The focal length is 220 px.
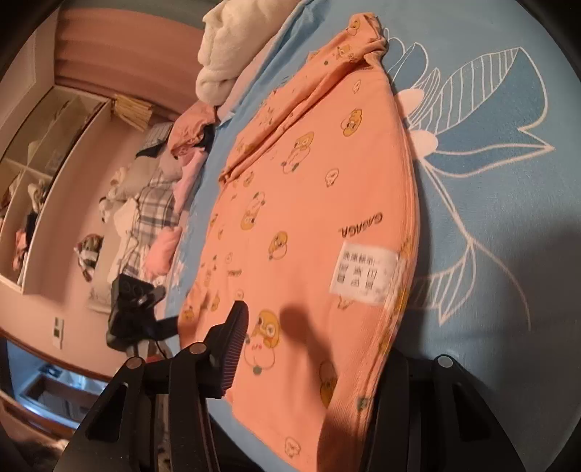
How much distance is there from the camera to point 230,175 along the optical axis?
1.025 feet

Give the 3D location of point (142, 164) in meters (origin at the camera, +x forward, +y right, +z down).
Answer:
(1.097, -0.914, -0.528)

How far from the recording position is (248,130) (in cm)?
33.0

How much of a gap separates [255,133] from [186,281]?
0.975 feet

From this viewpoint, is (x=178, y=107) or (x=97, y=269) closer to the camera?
(x=97, y=269)

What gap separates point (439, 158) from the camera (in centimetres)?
7.0

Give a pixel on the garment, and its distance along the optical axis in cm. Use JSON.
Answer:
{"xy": [312, 203], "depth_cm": 13.0}

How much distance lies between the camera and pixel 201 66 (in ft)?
2.81

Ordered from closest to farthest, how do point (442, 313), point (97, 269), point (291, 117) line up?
point (442, 313) → point (291, 117) → point (97, 269)

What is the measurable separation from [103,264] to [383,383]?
134.7 centimetres

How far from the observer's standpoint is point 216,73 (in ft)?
1.47

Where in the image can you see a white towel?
(232, 55)

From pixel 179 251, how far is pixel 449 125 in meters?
0.65

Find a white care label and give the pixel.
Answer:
[367,276]

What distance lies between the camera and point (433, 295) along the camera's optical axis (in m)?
0.07

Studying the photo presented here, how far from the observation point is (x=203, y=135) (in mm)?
645

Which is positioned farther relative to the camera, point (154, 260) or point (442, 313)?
point (154, 260)

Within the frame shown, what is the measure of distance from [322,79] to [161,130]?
4.848 feet

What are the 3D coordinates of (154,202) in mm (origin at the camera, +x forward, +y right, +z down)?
(897, -634, -220)

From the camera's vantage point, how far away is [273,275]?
0.14m
